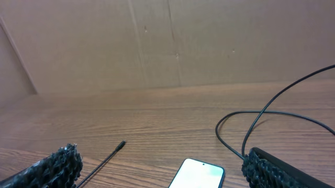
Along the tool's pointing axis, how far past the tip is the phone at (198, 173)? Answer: 12.9 centimetres in the pointing direction.
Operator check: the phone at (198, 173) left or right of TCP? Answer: Looks like right.
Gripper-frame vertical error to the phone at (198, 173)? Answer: Roughly 16.7 centimetres down.
